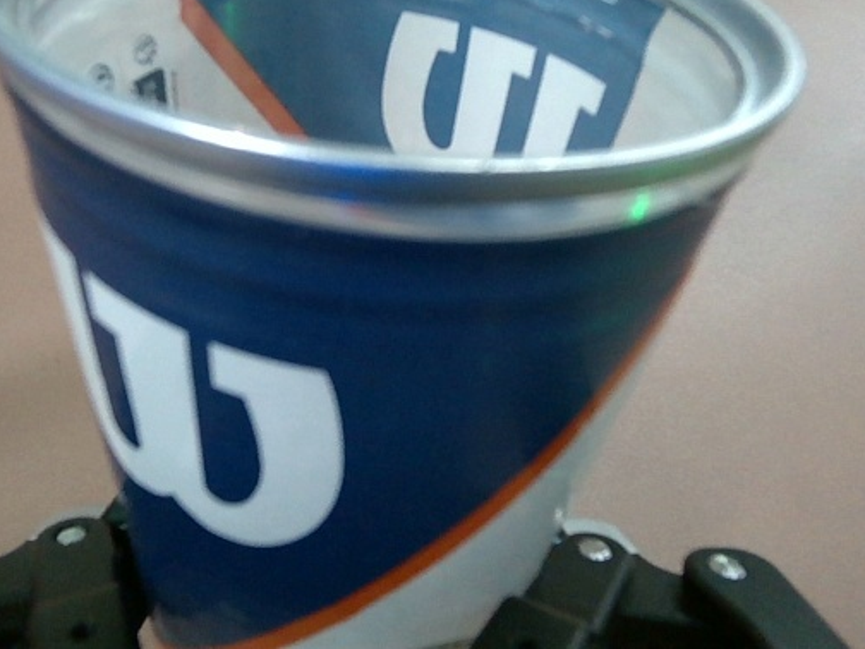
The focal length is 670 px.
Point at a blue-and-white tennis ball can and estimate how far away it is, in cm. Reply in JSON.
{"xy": [387, 155], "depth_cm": 6.2}
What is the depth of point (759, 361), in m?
0.32
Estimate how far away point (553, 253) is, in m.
0.07
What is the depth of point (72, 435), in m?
0.24
